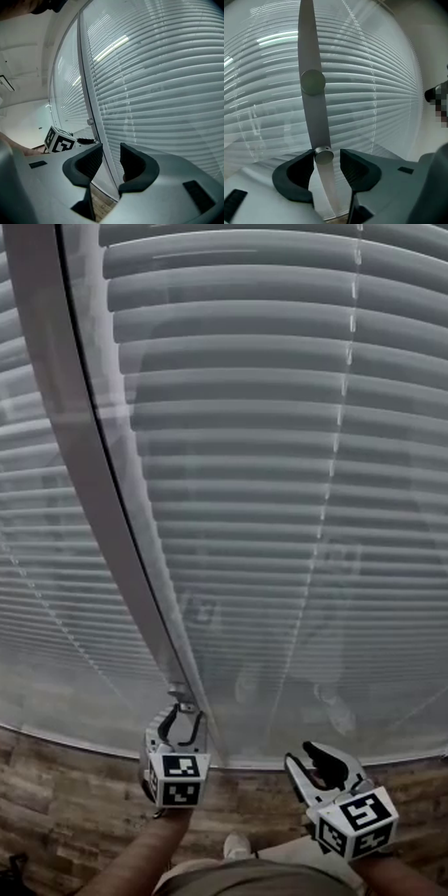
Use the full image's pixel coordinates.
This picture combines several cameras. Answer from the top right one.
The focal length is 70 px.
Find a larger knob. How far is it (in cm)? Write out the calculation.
Pixel: (313, 82)
Edges: (300, 82), (325, 82)
Span in the image = 325 - 300 = 25 px
Real span ~ 2.8 cm
Depth = focal length * real span / span in the image = 70 * 2.8 / 25 = 7.8 cm
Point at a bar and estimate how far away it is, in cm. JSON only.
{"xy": [310, 53], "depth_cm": 9.6}
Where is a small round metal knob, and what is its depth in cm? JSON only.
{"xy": [325, 157], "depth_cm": 9.6}
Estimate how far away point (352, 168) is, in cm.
6.4
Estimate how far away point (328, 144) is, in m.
0.119
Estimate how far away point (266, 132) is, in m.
0.109
